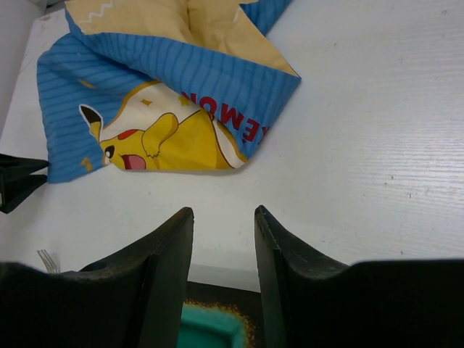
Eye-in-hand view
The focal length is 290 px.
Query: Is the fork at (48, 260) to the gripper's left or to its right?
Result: The answer is left.
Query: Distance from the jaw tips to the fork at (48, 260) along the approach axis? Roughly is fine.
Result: Looks like 9 cm.
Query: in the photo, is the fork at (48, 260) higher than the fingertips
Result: No.
